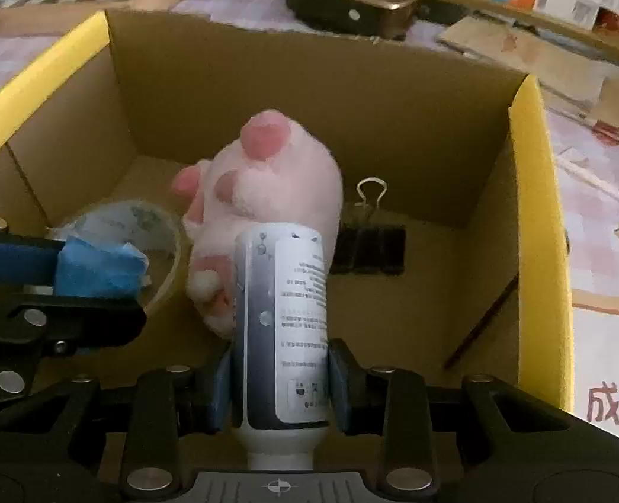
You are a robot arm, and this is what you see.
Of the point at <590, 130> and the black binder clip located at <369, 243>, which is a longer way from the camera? the point at <590, 130>
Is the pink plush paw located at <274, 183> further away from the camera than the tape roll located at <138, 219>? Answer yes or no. no
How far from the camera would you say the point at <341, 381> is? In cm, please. 11 cm
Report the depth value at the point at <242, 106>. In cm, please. 24 cm
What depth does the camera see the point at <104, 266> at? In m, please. 0.13 m
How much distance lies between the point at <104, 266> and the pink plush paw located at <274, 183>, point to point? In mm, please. 81 mm
